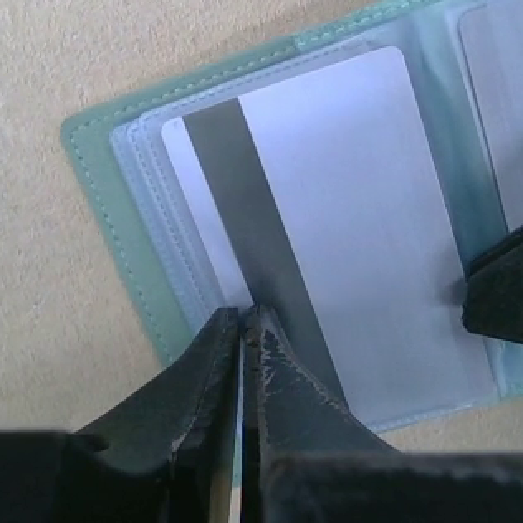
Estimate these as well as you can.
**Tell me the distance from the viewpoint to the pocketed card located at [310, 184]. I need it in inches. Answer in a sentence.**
The distance between the lens and the pocketed card located at [310, 184] is 5.7 inches.

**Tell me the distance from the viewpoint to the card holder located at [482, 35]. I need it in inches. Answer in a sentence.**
The distance between the lens and the card holder located at [482, 35] is 5.5 inches.

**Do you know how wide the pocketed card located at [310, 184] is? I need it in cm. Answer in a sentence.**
From the image, the width of the pocketed card located at [310, 184] is estimated at 5.5 centimeters.

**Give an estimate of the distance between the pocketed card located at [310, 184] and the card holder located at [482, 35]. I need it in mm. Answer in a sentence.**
The actual distance between the pocketed card located at [310, 184] and the card holder located at [482, 35] is close to 50 millimeters.

